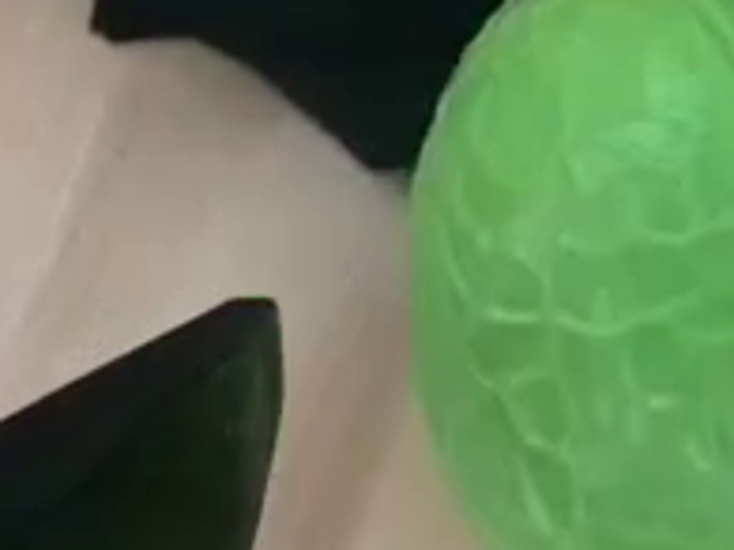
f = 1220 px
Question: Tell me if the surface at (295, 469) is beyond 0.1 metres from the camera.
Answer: yes

